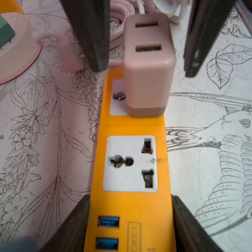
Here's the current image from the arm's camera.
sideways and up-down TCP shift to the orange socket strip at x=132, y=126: right 0.1 cm, up 4.0 cm
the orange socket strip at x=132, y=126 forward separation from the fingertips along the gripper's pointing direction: 2.7 cm
